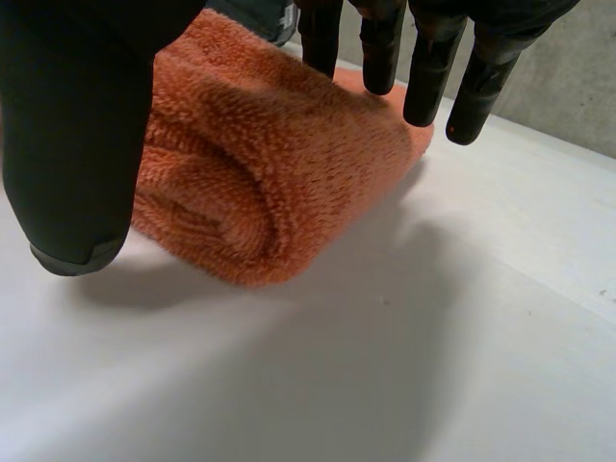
### between the point at (69, 393) and the point at (263, 33) which is further from camera
point at (263, 33)

### What's the as-the-crow-flies distance from the point at (512, 118) to the point at (562, 127)? Use cm.
7.5

### How far does the point at (512, 118) lie from the point of view of this shot? Use cm.
63.5

